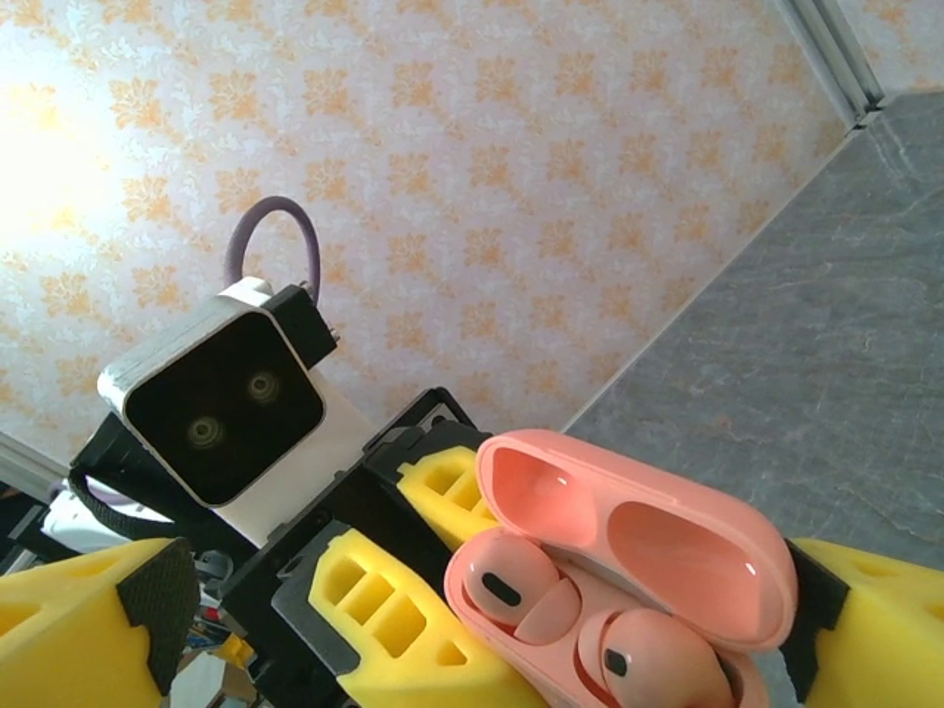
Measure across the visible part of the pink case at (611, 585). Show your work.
Physical span ≈ 5.2 cm
Edge pixels: (468, 542), (784, 638)
Span in the image = sqrt((784 - 468)^2 + (638 - 542)^2) = 330 px
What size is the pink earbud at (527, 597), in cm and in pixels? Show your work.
Physical span ≈ 2.0 cm
Edge pixels: (478, 548), (563, 633)
Span in the image = sqrt((563 - 478)^2 + (633 - 548)^2) = 120 px
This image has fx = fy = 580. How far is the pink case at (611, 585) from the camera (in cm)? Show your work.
Depth = focal length * physical span / span in the image = 580 * 5.2 / 330 = 9.1 cm
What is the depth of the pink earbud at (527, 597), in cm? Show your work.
Depth = focal length * physical span / span in the image = 580 * 2.0 / 120 = 9.7 cm
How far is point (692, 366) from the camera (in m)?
0.633
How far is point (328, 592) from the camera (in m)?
0.133
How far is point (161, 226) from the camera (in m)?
0.623
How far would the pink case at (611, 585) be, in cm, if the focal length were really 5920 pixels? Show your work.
Depth = focal length * physical span / span in the image = 5920 * 5.2 / 330 = 93.3 cm
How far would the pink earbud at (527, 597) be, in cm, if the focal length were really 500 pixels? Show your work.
Depth = focal length * physical span / span in the image = 500 * 2.0 / 120 = 8.3 cm
